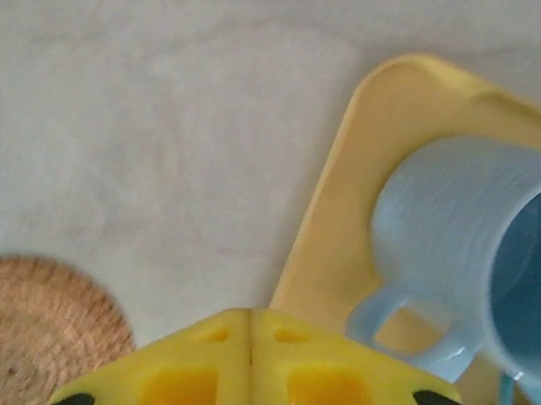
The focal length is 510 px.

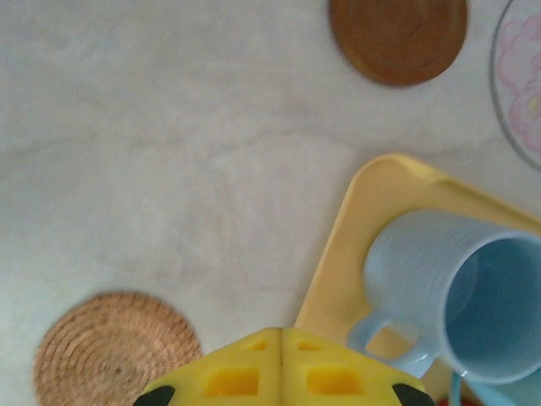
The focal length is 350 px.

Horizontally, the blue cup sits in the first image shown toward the right.
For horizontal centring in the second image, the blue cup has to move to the left.
